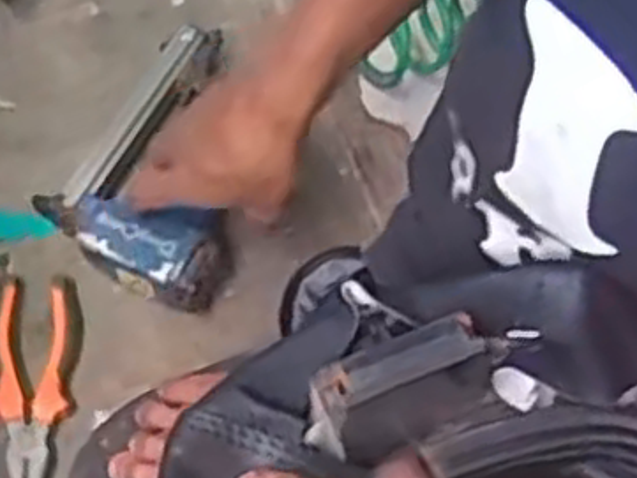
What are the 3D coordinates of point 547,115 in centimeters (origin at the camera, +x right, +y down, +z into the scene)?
(6.4, -3.4, 32.8)

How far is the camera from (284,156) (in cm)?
61.7

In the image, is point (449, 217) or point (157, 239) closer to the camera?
point (449, 217)

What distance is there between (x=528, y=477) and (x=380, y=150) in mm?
500

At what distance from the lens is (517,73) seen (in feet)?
1.10

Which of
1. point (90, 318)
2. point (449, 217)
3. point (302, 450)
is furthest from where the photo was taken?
point (90, 318)

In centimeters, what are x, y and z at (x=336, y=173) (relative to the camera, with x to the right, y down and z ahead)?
(1.2, -4.8, 84.6)

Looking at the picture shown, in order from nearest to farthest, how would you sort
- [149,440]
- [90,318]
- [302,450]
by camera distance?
1. [302,450]
2. [149,440]
3. [90,318]

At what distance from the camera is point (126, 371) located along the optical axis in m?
0.74

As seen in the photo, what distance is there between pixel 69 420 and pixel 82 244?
0.12 metres

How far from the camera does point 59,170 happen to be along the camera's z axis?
81.4cm

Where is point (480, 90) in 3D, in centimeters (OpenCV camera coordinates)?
(5.2, -4.7, 37.4)

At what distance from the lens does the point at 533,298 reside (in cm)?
39.1

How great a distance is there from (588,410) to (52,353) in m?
0.43

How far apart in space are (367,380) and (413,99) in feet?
1.82

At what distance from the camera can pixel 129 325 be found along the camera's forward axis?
0.76m

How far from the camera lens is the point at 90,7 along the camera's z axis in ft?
2.96

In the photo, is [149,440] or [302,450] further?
[149,440]

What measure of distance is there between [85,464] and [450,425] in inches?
14.90

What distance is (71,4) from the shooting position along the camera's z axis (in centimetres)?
89.9

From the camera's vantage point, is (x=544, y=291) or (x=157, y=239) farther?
(x=157, y=239)

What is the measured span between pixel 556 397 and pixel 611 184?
0.09 m

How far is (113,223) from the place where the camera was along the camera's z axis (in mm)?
746
